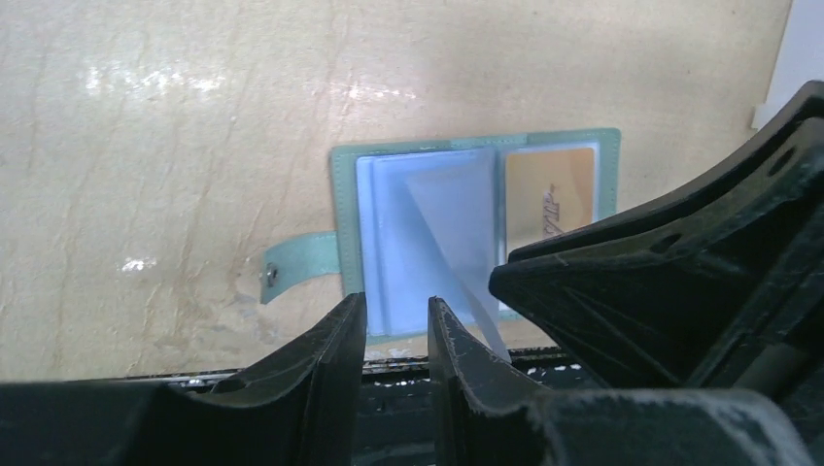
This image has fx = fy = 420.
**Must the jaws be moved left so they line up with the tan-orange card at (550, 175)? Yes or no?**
No.

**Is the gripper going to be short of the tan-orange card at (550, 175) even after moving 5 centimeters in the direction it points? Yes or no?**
Yes.

